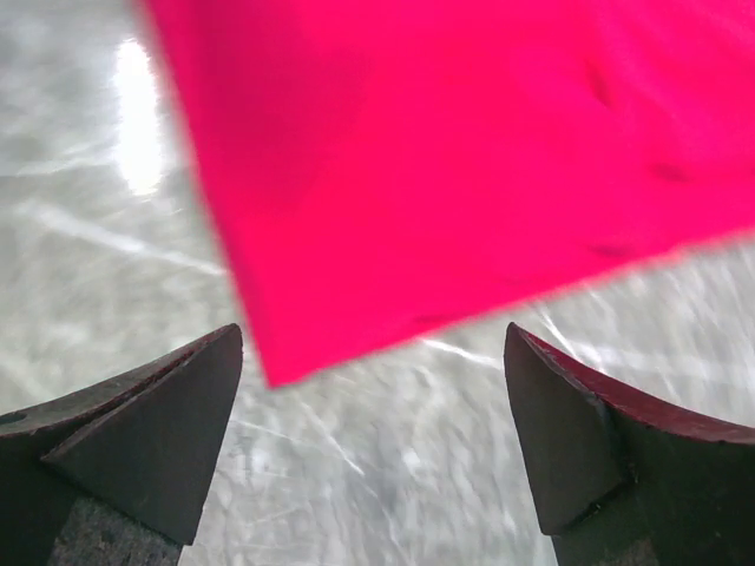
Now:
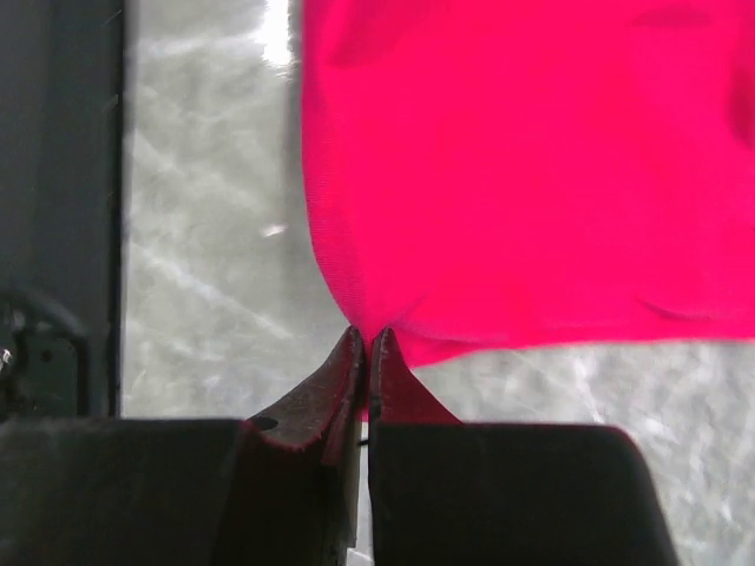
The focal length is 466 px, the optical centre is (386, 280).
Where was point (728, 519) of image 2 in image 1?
[514, 529]
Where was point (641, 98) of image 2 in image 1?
[289, 175]
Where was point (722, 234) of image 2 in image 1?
[399, 272]
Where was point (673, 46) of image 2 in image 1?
[304, 130]
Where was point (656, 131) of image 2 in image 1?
[312, 199]
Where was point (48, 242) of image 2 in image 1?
out of view
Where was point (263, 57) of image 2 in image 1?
out of view
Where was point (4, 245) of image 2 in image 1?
out of view
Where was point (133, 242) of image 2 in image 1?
out of view
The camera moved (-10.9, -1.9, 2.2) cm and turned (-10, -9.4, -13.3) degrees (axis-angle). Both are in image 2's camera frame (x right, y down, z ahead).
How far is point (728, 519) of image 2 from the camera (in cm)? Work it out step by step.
In image 1: (514, 529)
Lens distortion: small
With the camera's turn undone = (514, 529) rotated by (10, 9.4, 13.3) degrees = (535, 472)
Parallax in x = 535 − 728 = -193 px
Pixels from centre = 535 − 386 = 149 px
Depth = (focal length × move right − pixels from centre × move ahead) / parallax = (466 × (-10.9) − 149 × 2.2) / (-193) = (-5079.4 − 327.8) / (-193) = -5407.2 / (-193) = 28.0 cm
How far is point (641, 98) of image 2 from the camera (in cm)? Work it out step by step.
In image 1: (289, 175)
Lens distortion: small
With the camera's turn undone = (289, 175) rotated by (10, 9.4, 13.3) degrees = (400, 76)
Parallax in x = 400 − 641 = -241 px
Pixels from centre = 400 − 386 = 14 px
Depth = (focal length × move right − pixels from centre × move ahead) / parallax = (466 × (-10.9) − 14 × 2.2) / (-241) = (-5079.4 − 30.8) / (-241) = -5110.2 / (-241) = 21.2 cm
